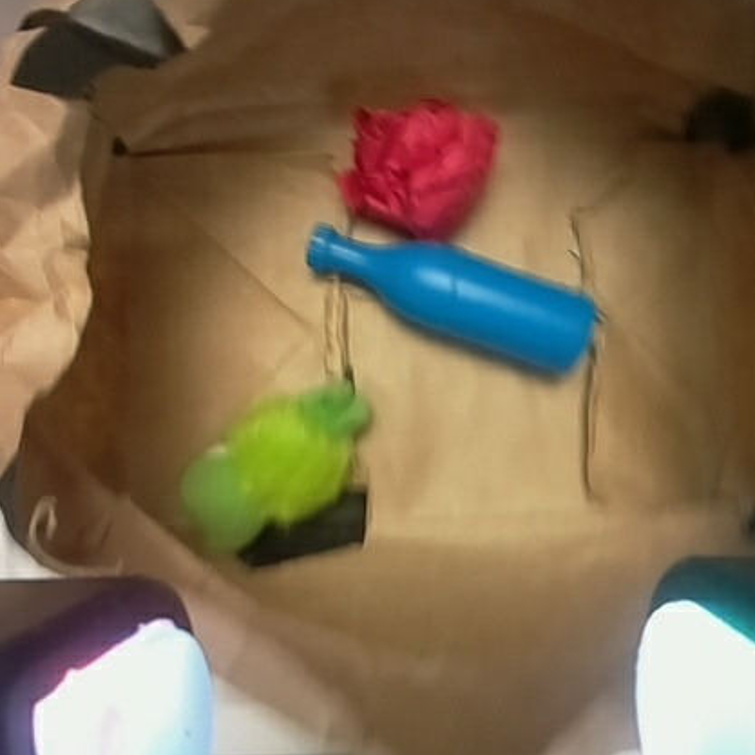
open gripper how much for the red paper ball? 5.0 cm
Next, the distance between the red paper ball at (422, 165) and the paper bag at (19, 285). 13.3 cm
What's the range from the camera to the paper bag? 13.9 cm
